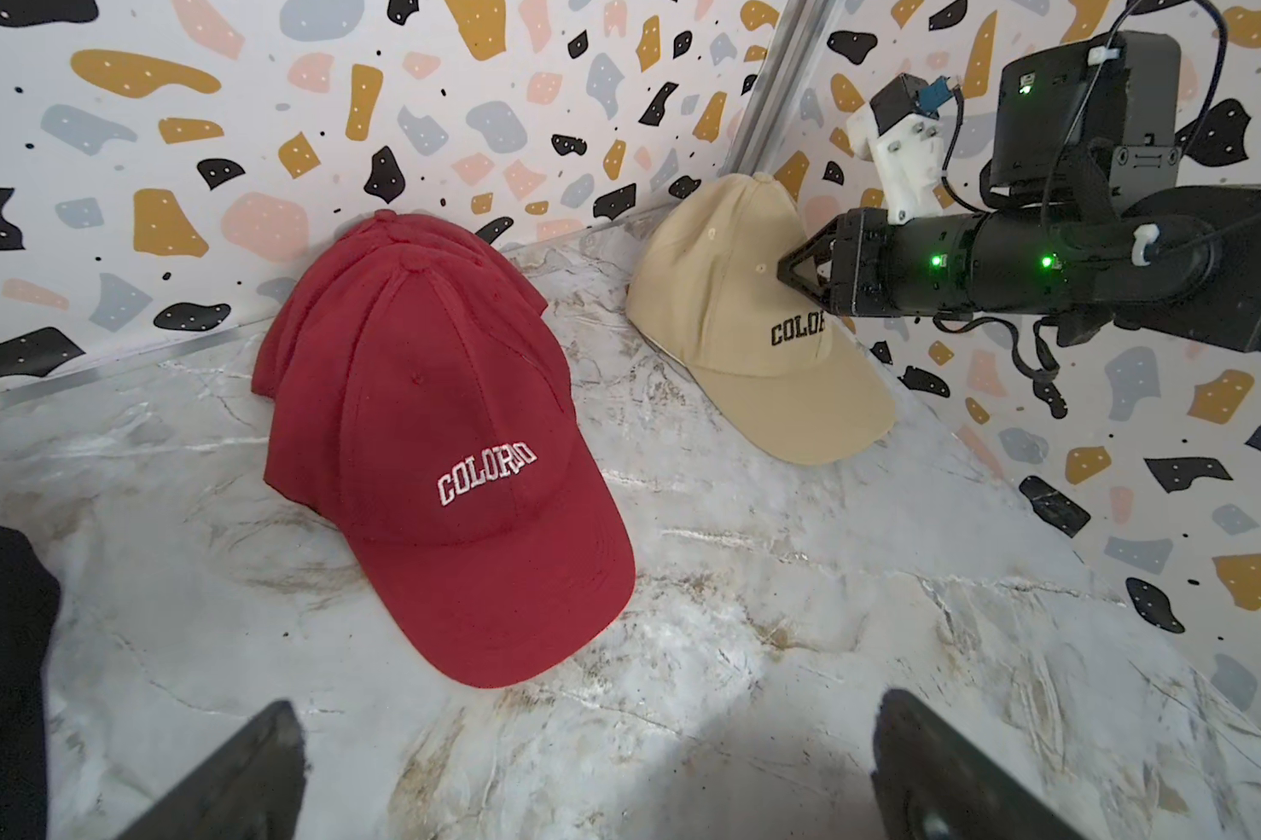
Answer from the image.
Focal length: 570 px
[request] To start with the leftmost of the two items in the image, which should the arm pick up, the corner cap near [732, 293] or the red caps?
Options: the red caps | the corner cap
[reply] the red caps
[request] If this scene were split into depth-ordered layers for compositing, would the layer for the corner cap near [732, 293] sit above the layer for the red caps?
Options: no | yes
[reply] no
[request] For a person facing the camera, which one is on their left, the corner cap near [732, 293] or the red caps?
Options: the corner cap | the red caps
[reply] the corner cap
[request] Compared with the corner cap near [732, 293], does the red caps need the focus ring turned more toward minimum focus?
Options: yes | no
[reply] yes
